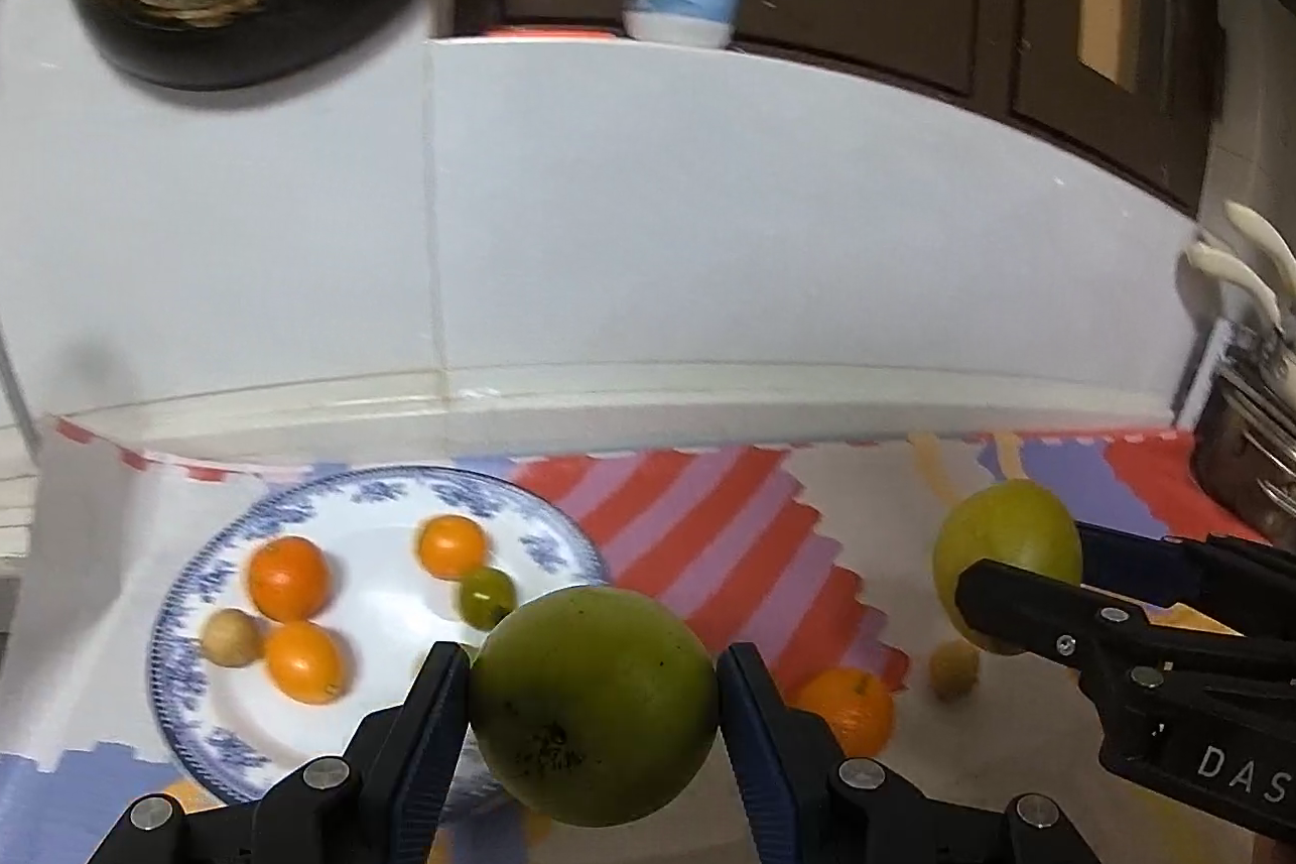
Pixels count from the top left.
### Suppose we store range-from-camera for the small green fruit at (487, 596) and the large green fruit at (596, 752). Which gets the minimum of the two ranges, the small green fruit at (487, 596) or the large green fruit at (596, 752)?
the large green fruit

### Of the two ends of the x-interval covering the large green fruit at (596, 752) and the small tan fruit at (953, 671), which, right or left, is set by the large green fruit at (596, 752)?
left

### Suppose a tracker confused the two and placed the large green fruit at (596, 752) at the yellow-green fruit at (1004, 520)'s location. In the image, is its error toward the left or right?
right

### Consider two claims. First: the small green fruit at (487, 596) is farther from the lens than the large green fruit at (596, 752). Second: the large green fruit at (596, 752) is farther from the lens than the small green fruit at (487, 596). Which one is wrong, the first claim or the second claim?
the second claim

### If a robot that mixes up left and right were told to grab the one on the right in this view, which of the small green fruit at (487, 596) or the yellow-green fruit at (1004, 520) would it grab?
the small green fruit

